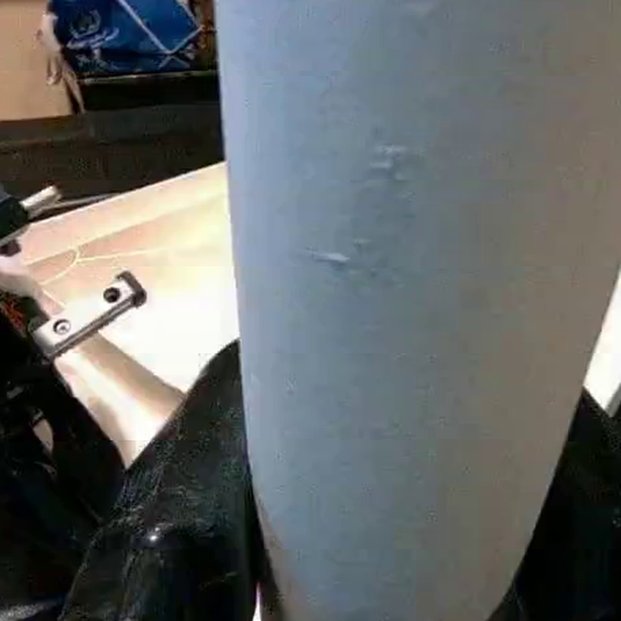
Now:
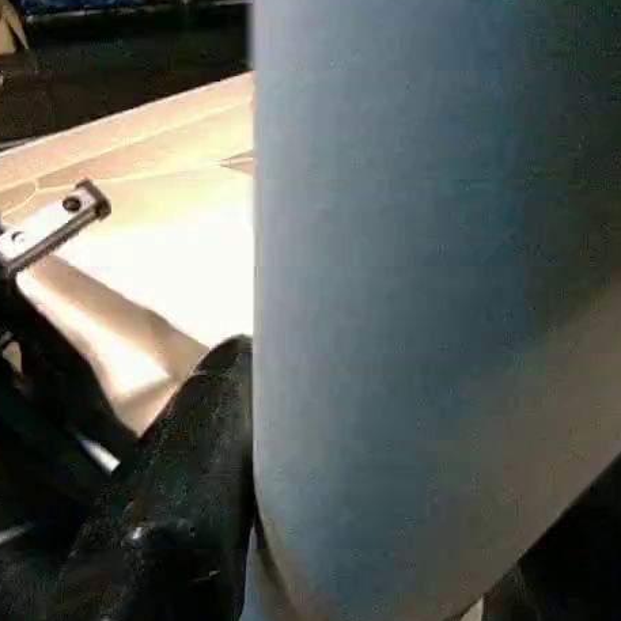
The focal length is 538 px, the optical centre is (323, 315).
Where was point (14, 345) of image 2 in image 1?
[45, 422]
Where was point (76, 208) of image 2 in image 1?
[115, 298]
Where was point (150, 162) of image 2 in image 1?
[185, 232]
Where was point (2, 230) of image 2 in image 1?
[45, 317]
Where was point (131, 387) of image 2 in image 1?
hidden
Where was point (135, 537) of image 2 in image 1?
on the gripper
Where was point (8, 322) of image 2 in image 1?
[40, 407]
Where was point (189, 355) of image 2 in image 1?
hidden
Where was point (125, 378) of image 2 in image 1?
hidden
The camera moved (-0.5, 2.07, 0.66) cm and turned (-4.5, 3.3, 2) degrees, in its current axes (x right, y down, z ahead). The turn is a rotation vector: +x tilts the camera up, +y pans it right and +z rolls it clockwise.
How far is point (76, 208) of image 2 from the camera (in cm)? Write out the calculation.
In image 1: (115, 298)
Lens distortion: small
With the camera's turn undone = (115, 298) rotated by (4.5, -3.3, -2) degrees = (76, 263)
Parallax in y = 263 − 208 = 55 px
Pixels from centre = 263 − 315 = -52 px
Depth = (focal length × move down − pixels from centre × move ahead) ÷ parallax = (538 × 2.07 − (-52) × 0.66) ÷ 55 = (1113.66 − (-34.32)) ÷ 55 = 1147.98 ÷ 55 = 20.9 cm
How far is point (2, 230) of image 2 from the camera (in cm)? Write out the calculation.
In image 1: (45, 317)
Lens distortion: small
With the camera's turn undone = (45, 317) rotated by (4.5, -3.3, -2) degrees = (3, 285)
Parallax in y = 285 − 230 = 55 px
Pixels from centre = 285 − 315 = -30 px
Depth = (focal length × move down − pixels from centre × move ahead) ÷ parallax = (538 × 2.07 − (-30) × 0.66) ÷ 55 = (1113.66 − (-19.8)) ÷ 55 = 1133.46 ÷ 55 = 20.6 cm
